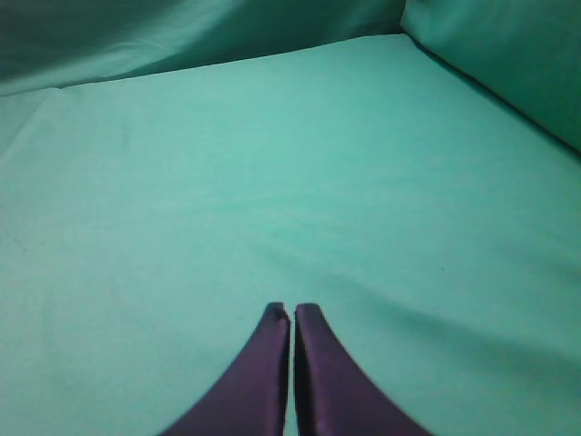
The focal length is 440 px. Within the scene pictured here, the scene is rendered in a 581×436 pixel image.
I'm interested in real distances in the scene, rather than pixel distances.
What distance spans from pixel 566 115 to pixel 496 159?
0.07 meters

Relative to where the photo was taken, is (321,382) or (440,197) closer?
(321,382)

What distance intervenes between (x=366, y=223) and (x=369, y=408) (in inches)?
11.21

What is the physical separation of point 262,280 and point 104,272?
124mm

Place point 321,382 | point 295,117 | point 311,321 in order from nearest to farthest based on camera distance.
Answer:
1. point 321,382
2. point 311,321
3. point 295,117

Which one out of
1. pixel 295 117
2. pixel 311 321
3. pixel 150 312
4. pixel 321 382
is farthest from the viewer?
pixel 295 117

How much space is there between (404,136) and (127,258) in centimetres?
28.3

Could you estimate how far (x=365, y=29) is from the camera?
69.4 cm

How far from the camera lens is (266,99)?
56.0 centimetres

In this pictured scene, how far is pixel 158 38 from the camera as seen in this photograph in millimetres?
687

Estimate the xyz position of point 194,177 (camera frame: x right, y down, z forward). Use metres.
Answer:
(-0.096, -0.023, 0.436)

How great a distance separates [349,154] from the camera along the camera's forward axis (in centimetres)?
43.5

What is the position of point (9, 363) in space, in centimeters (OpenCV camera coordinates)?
(-17.7, 10.1, 28.0)

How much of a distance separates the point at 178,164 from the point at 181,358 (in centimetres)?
23.6

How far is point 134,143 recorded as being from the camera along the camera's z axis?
1.666 feet

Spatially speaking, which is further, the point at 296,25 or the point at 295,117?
the point at 296,25

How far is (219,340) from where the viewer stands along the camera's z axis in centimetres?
27.6

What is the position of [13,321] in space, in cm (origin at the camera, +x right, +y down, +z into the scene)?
(-19.3, 8.3, 31.0)

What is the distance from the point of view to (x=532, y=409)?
22.1 centimetres

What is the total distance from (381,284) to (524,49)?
0.28 meters

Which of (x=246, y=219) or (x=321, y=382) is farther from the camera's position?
(x=246, y=219)

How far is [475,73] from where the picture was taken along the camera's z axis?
0.51 metres

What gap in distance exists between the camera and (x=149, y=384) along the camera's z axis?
0.846 ft
